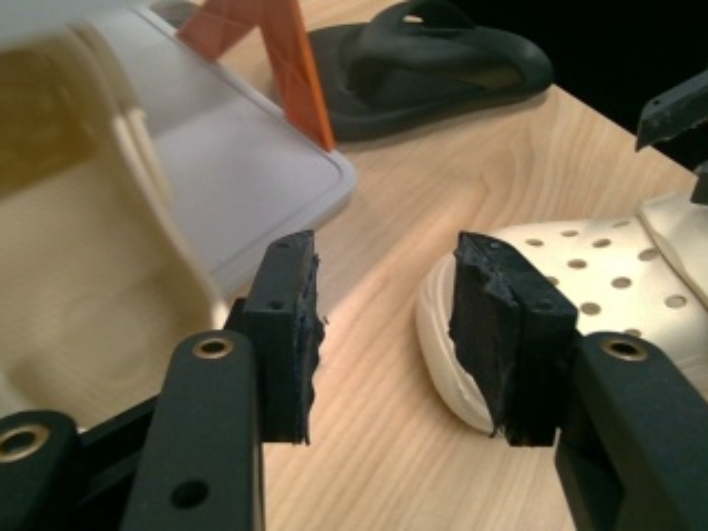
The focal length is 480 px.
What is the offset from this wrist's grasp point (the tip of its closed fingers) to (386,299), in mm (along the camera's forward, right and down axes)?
(159, 12, 17)

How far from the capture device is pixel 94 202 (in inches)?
7.82

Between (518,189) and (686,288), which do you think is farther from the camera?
(518,189)

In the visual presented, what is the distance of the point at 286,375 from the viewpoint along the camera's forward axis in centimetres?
7.8

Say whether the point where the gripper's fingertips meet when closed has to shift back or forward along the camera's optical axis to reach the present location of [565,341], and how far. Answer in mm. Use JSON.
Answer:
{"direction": "back", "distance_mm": 36}

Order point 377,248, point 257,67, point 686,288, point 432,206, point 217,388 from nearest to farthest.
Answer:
point 217,388
point 686,288
point 377,248
point 432,206
point 257,67

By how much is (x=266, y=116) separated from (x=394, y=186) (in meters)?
0.097

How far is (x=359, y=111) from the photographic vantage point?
33.4 centimetres

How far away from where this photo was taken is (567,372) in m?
0.077

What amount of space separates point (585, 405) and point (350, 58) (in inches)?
12.66

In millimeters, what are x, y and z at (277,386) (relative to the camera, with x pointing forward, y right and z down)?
(79, -13, 20)

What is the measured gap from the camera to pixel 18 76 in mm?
189

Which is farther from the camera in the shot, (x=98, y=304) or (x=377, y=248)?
(x=377, y=248)

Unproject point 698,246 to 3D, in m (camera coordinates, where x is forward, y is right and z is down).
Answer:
(0.226, 0.159, -0.009)

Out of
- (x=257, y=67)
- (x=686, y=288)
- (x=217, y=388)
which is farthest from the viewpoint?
(x=257, y=67)

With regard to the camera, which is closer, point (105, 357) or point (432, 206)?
point (105, 357)

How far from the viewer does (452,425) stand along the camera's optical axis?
9.41 inches

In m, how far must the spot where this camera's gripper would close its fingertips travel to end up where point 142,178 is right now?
0.121

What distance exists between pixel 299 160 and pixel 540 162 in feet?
0.691

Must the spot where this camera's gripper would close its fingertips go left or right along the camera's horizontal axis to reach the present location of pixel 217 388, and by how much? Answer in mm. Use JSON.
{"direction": "left", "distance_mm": 24}

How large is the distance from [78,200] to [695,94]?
0.916 feet

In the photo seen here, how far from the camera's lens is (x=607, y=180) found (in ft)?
1.346

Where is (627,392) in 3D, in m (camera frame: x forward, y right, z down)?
(0.063, 0.035, 0.016)

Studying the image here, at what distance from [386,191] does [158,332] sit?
17.8cm

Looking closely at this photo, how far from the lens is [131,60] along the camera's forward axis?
0.311m

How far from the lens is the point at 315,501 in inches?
7.89

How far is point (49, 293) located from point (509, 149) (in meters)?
0.339
